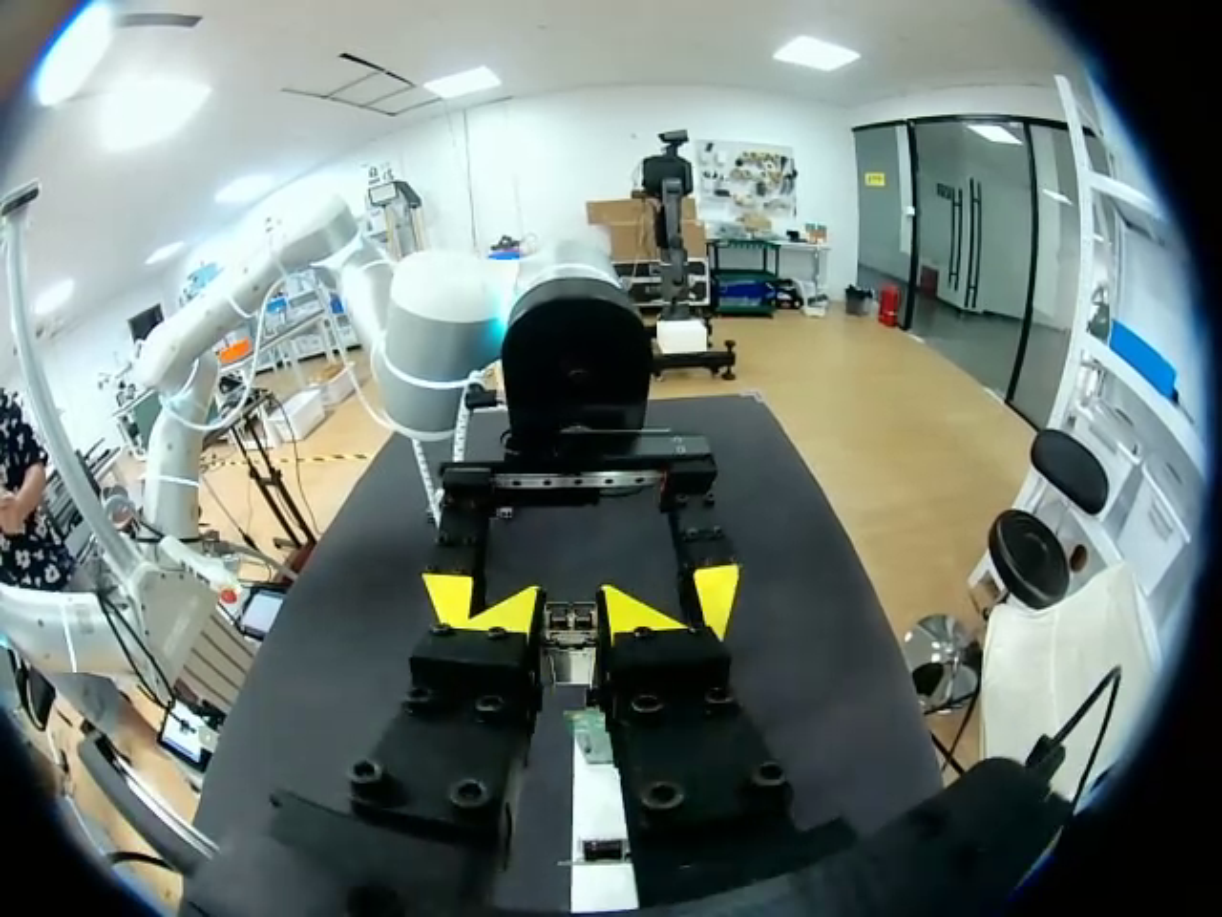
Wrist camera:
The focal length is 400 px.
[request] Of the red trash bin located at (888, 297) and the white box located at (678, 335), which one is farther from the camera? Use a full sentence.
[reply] As for the white box located at (678, 335) and the red trash bin located at (888, 297), the farther away is the red trash bin.
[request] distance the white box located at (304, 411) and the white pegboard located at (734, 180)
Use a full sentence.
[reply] From the white box located at (304, 411) to the white pegboard located at (734, 180) it is 169.6 in.
